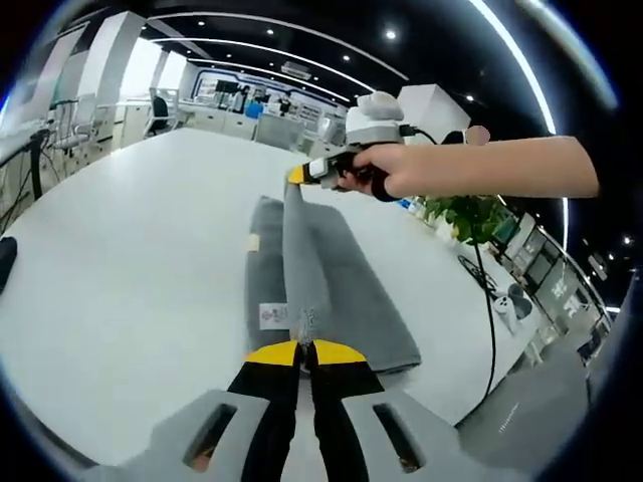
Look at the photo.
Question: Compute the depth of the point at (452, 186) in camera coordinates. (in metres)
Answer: about 0.165 metres

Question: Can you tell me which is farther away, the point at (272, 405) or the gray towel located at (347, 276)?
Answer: the gray towel located at (347, 276)

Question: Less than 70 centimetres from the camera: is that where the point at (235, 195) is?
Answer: yep

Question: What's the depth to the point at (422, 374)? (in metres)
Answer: about 0.197 metres

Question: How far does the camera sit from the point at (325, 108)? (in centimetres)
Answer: about 547.0 centimetres

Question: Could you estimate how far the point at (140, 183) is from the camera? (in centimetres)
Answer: about 29.1 centimetres

